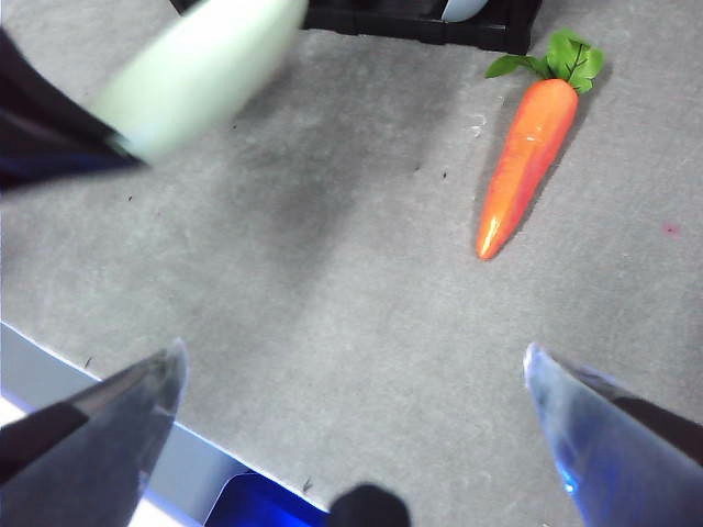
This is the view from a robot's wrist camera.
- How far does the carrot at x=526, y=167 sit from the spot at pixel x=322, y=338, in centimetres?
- 18.9 cm
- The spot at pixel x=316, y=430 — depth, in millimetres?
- 337 mm
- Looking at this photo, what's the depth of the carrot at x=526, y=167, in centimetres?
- 34.4 cm
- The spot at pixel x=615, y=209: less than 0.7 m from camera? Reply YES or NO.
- YES
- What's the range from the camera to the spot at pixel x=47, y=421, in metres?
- 0.087 m
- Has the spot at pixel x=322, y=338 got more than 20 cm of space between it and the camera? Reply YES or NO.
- YES
